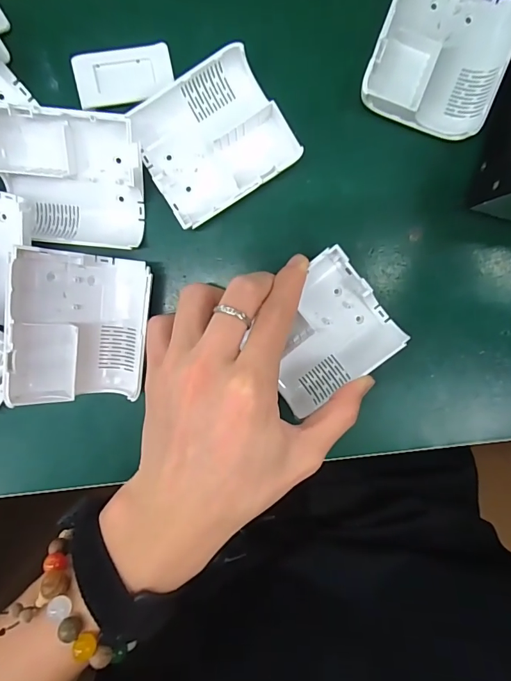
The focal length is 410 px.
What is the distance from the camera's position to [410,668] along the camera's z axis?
8.20 inches

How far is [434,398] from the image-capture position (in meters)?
0.261

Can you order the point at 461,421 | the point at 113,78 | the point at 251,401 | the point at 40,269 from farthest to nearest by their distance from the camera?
1. the point at 461,421
2. the point at 113,78
3. the point at 40,269
4. the point at 251,401

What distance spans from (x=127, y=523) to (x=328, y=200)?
0.680ft

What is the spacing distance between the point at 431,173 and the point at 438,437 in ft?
0.526

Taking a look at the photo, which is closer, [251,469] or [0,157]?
[251,469]

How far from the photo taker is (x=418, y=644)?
0.725 feet

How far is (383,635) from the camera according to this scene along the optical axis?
0.734ft

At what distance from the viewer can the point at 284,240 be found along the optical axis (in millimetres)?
254

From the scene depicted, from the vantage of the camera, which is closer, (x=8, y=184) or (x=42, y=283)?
(x=42, y=283)

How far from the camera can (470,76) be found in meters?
0.233

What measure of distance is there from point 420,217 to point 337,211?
0.049 metres

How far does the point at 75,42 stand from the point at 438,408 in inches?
12.16

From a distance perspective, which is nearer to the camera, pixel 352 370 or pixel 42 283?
pixel 42 283

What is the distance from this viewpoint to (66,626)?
0.185 m

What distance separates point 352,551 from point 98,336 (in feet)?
0.701

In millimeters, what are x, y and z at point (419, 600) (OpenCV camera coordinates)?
(96, 152, 242)

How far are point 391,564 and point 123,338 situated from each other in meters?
0.219

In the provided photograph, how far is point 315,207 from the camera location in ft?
0.820

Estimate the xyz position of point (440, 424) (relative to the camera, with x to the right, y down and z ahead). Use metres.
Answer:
(0.117, 0.053, 0.261)

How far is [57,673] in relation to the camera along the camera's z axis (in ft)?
0.658

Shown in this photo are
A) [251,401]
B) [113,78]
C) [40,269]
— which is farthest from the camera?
[113,78]

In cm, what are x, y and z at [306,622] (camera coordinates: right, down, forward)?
(2.8, 15.7, 23.0)
